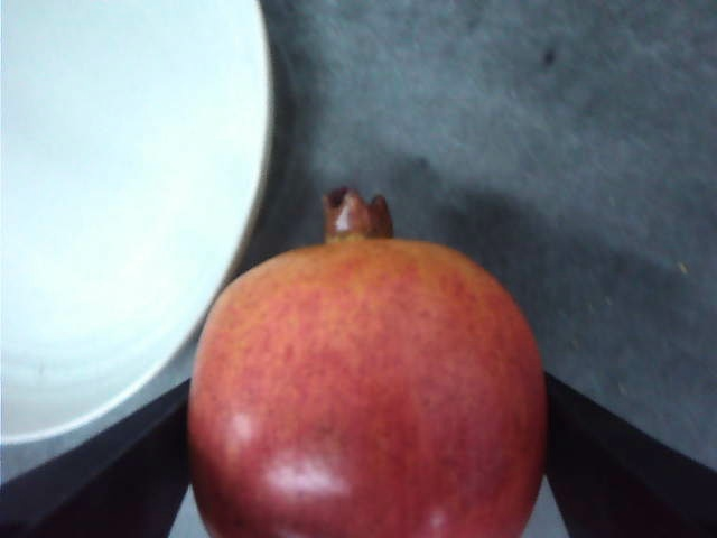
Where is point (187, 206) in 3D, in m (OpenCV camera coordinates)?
(-0.059, -0.020, 0.166)

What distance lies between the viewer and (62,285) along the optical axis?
18.0cm

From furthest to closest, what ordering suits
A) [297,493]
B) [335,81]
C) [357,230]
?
[335,81] > [357,230] > [297,493]

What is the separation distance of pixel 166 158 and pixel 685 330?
162 millimetres

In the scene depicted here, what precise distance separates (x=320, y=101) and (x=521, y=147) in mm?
62

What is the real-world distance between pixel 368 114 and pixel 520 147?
0.05 metres

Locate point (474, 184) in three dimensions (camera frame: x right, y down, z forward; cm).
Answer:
(3.0, -2.4, 14.5)

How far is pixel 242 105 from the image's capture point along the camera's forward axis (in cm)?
15.9

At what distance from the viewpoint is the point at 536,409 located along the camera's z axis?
0.09 metres

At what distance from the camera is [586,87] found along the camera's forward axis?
137 mm

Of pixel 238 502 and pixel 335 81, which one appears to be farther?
pixel 335 81

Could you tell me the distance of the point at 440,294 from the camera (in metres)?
0.09

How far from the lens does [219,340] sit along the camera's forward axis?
3.59 inches

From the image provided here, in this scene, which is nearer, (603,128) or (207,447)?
(207,447)

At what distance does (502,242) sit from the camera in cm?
14.3

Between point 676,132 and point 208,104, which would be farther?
point 208,104

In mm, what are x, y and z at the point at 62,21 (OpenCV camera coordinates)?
(-109, -87, 180)

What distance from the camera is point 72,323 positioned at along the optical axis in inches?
7.06

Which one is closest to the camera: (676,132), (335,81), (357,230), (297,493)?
(297,493)

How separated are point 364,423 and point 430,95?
104mm

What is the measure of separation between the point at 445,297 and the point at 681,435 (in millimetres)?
91

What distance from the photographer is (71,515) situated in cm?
7.4

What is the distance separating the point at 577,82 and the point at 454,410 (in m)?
0.10
